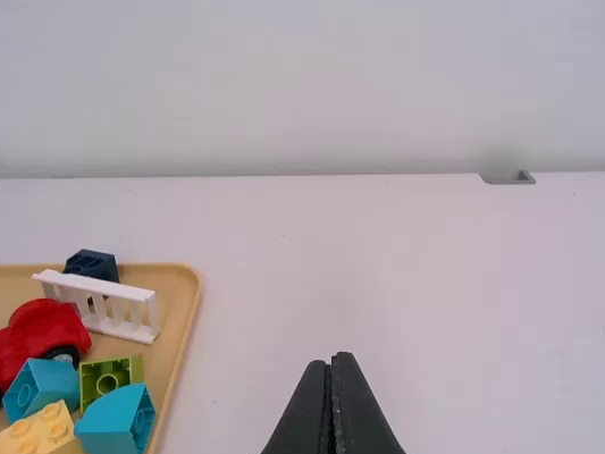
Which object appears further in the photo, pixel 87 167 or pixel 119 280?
pixel 87 167

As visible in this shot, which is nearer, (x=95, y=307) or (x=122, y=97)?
(x=95, y=307)

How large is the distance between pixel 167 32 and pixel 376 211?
309 millimetres

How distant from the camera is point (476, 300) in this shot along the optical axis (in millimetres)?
372

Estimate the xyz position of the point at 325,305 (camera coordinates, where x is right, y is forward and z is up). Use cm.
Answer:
(1.9, 37.4, -6.6)

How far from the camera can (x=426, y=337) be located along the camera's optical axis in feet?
1.118

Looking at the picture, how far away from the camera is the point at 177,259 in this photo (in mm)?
431

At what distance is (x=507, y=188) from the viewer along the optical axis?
1.725 ft

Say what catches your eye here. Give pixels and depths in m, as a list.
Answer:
- curved yellow brick (32, 444): 0.260 m

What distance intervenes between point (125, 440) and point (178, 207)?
29.3cm

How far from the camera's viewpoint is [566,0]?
1.546 feet

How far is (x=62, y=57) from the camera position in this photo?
51.8 centimetres

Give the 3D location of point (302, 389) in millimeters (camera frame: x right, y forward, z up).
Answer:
(0, 77, -28)

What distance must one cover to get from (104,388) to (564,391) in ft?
1.017

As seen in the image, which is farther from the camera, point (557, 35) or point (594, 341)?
point (557, 35)

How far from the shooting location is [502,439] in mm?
270

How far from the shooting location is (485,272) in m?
0.400

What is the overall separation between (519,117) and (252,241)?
0.373 meters
